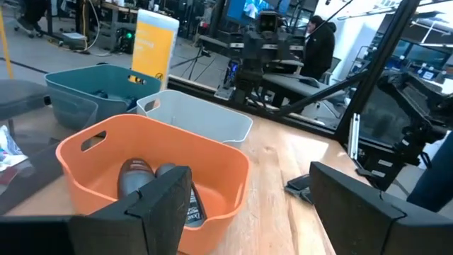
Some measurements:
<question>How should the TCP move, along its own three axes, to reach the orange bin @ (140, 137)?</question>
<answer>14.4 centimetres left, then 7.4 centimetres down, then 22.4 centimetres forward</answer>
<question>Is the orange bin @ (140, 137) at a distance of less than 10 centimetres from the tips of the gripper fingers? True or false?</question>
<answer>False</answer>
